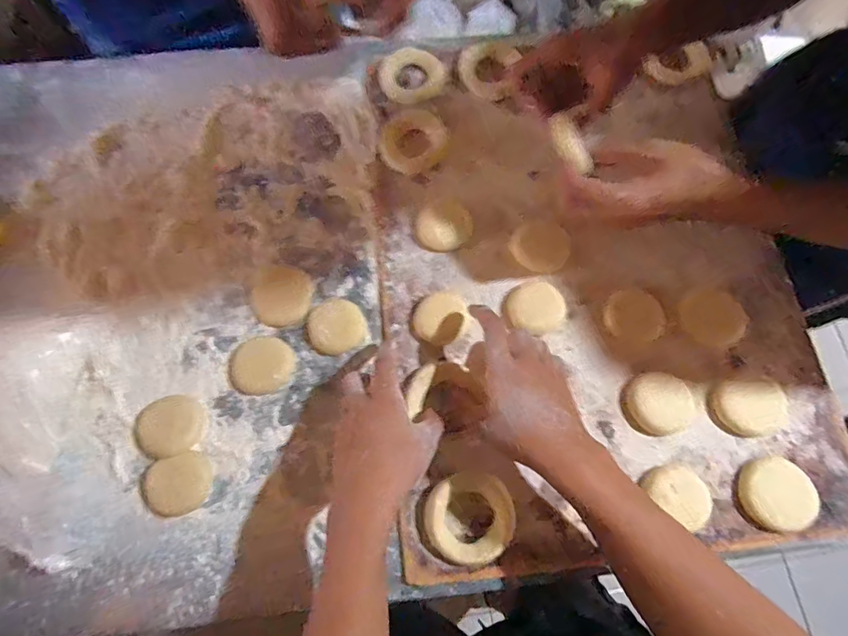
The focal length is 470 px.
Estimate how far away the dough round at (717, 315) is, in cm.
46.7
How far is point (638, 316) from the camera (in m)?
0.473
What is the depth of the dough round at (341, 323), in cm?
48.3
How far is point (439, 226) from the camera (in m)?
0.505
